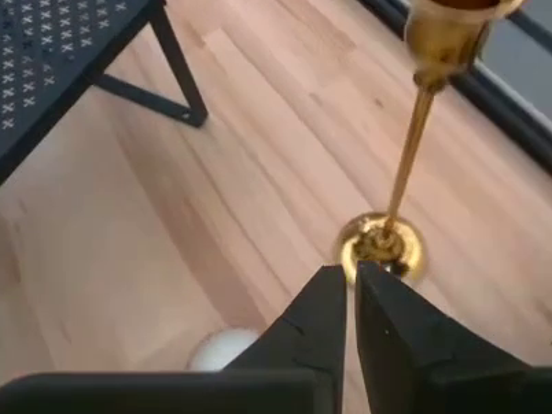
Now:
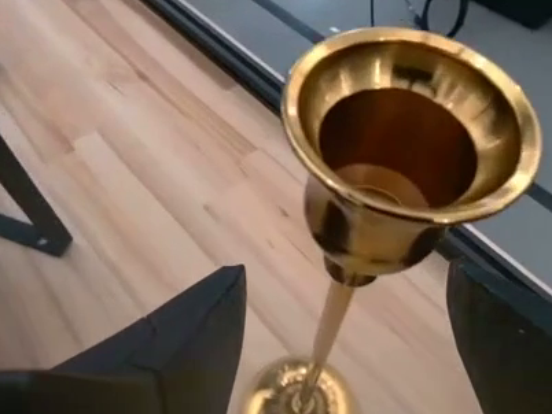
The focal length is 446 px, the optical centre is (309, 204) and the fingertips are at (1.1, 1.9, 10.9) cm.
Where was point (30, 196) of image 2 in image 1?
[186, 77]
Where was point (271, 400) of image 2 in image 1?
[358, 243]
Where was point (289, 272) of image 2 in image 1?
[377, 148]
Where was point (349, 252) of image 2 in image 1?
[427, 52]
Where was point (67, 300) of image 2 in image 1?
[207, 160]
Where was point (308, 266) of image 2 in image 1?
[392, 144]
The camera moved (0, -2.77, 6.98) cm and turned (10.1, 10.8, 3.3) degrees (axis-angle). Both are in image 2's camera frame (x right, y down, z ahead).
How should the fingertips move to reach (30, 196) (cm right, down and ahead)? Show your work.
Match in image 1: (186, 77)
Lens distortion: small
With the camera's turn undone = (186, 77) rotated by (-10.1, -10.8, -3.3) degrees = (90, 163)
Shift in x = 90 - 30 = 60 px
Pixels from centre = 90 - 309 = -219 px
Depth = (focal length * move right - pixels from centre * move ahead) / shift = (446 * 0 - (-219) * 6.98) / 60 = (0 - (-1528.62)) / 60 = 1528.62 / 60 = 25.5 cm
Right of the camera ~ -16.1 cm
Down from the camera ~ -0.4 cm
Offset = (right, down, depth) - fingertips = (-16.1, -0.4, 25.5) - (1.1, 1.9, 10.9) = (-17.2, -2.3, 14.6) cm
Would closing now pinch that exact spot? no
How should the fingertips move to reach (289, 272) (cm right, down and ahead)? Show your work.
Match in image 1: (377, 148)
Lens distortion: small
With the camera's turn undone = (377, 148) rotated by (-10.1, -10.8, -3.3) degrees = (291, 226)
Shift in y = 226 - 272 = -46 px
Pixels from centre = 226 - 204 = 22 px
Depth = (focal length * move down - pixels from centre * move ahead) / shift = (446 * (-2.77) - 22 * 6.98) / (-46) = (-1235.42 - 153.56) / (-46) = -1388.98 / (-46) = 30.2 cm
Right of the camera = (x - centre x) * depth / focal length = (289 - 309) * 30.2 / 446 = -1.4 cm
Down from the camera = (y - centre y) * depth / focal length = (272 - 204) * 30.2 / 446 = 4.6 cm
Offset = (right, down, depth) - fingertips = (-1.4, 4.6, 30.2) - (1.1, 1.9, 10.9) = (-2.5, 2.7, 19.3) cm
Would closing now pinch that exact spot? no
